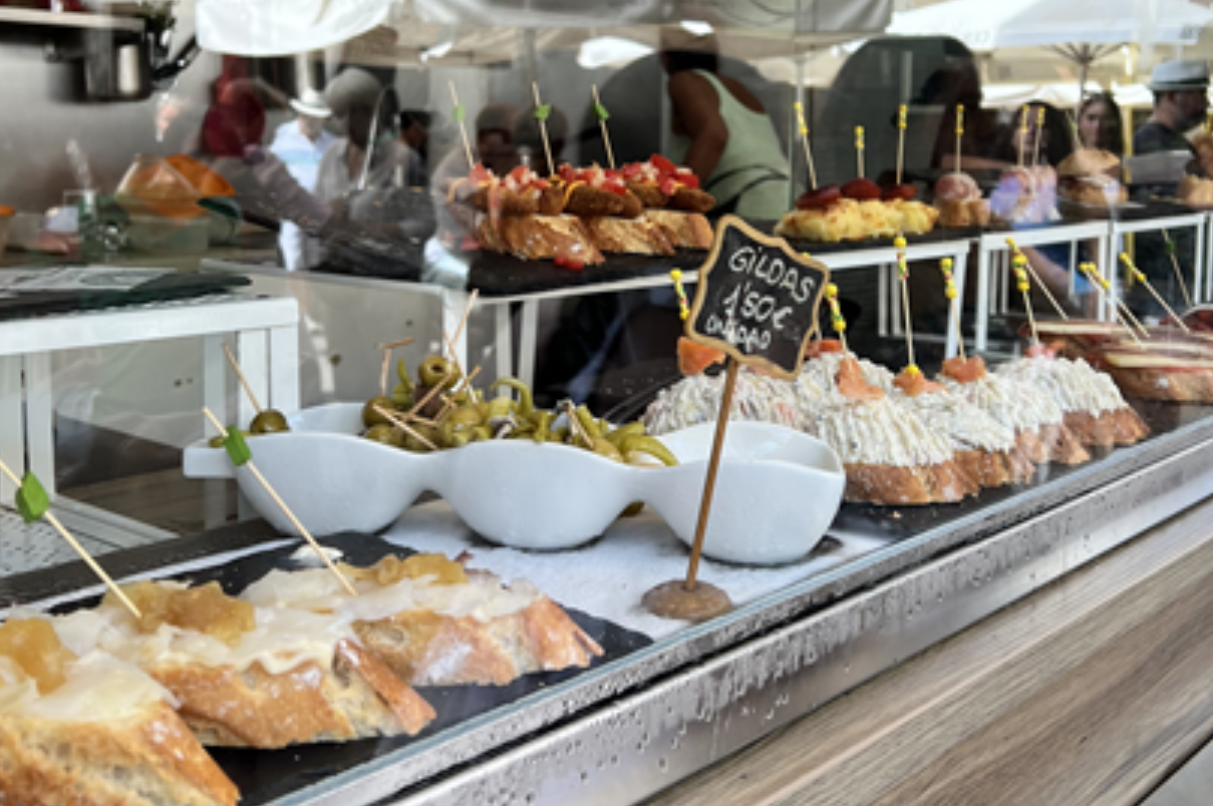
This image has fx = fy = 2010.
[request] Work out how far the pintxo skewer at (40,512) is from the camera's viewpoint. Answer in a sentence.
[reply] From the lens, the pintxo skewer at (40,512) is about 24.1 in away.
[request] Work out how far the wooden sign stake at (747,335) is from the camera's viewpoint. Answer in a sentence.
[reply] From the lens, the wooden sign stake at (747,335) is about 28.2 in away.
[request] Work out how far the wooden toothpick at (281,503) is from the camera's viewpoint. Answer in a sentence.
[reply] From the lens, the wooden toothpick at (281,503) is about 26.3 in away.
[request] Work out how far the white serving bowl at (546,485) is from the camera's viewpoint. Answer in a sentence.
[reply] From the lens, the white serving bowl at (546,485) is about 29.3 in away.
